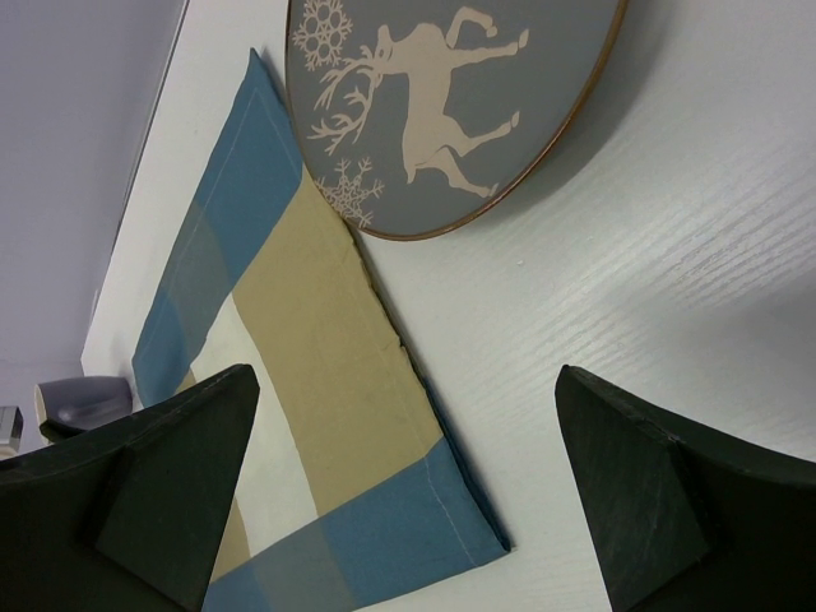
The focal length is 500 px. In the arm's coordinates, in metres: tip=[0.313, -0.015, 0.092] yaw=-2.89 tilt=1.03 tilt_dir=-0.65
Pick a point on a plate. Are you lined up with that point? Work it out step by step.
Plate: at (446, 115)
Going straight down, the gripper lands at: (559, 335)
Error right in the picture ≈ -0.054 m
Error up in the picture ≈ 0.098 m
Picture right, in the arm's axes = (cos(yaw), sin(yaw)) = (cos(-2.89), sin(-2.89)) = (-0.969, -0.249)
Picture up, in the arm's axes = (-sin(yaw), cos(yaw)) = (0.249, -0.969)
Move = error right × picture right + error up × picture up = -0.054 × (-0.969, -0.249) + 0.098 × (0.249, -0.969) = (0.077, -0.082) m
Goal = tip + move = (0.313, -0.015) + (0.077, -0.082) = (0.390, -0.097) m
Distance to move = √(0.077² + (-0.082)²) = 0.112 m
Lined up (within 0.02 m)? 0.112 ≥ 0.02, so no
